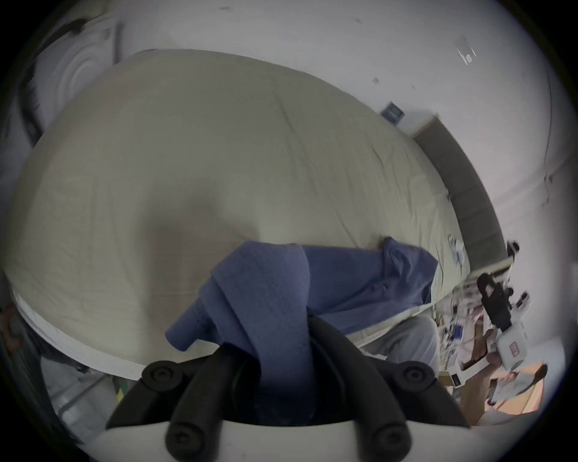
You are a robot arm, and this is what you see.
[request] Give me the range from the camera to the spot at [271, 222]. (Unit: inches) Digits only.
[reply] 10.5
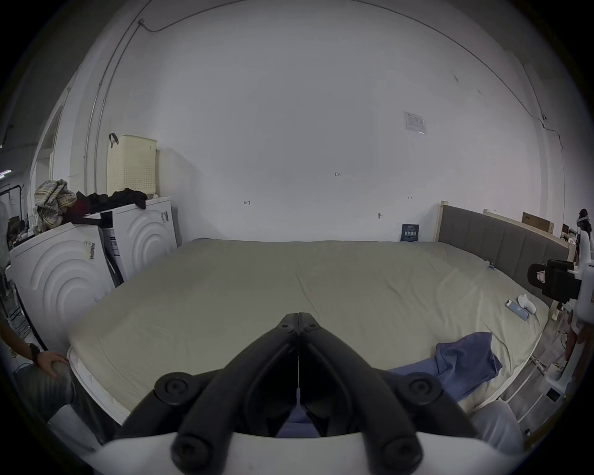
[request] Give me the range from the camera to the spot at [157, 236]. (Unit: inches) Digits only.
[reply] 37.3
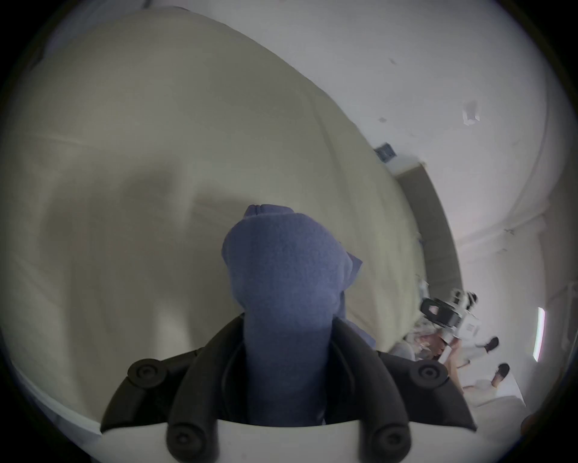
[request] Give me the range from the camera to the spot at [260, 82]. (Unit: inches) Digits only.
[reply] 11.8
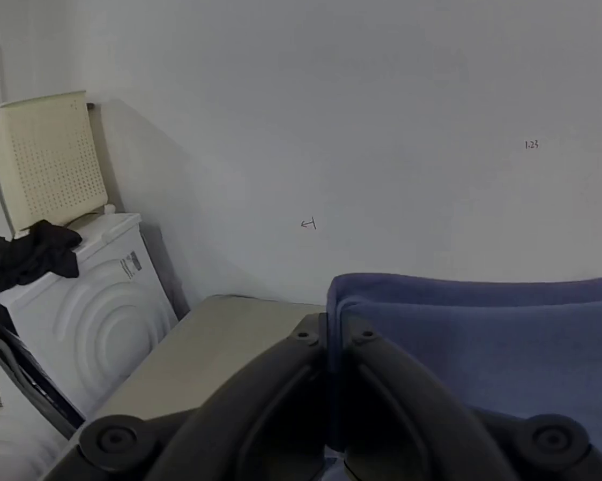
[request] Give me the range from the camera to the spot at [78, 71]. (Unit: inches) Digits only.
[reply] 37.7
